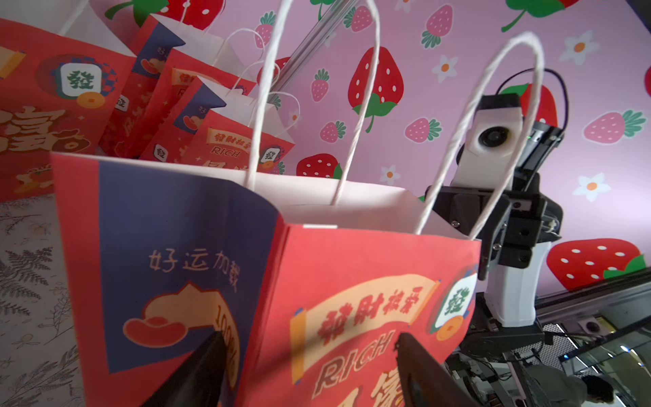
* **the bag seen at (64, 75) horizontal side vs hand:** left
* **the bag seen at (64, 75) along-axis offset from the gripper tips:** 20.9 cm
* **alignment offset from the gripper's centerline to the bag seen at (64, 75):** left: 26.4 cm / up: 10.0 cm
